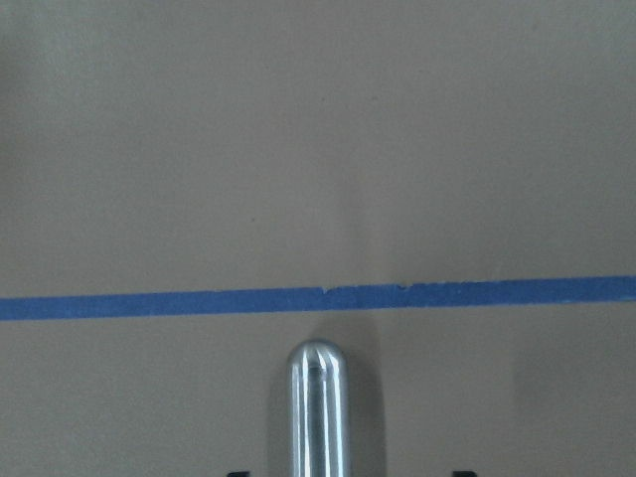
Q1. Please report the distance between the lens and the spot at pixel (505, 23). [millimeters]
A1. 186 millimeters

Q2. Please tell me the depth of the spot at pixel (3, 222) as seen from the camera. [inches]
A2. 8.2 inches

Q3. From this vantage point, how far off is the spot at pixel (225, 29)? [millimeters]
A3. 200 millimeters

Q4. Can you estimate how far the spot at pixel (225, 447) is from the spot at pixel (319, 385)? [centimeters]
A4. 5.0 centimeters

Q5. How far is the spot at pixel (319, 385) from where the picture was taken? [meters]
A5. 0.185 meters

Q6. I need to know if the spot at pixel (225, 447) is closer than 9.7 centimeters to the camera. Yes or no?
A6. no

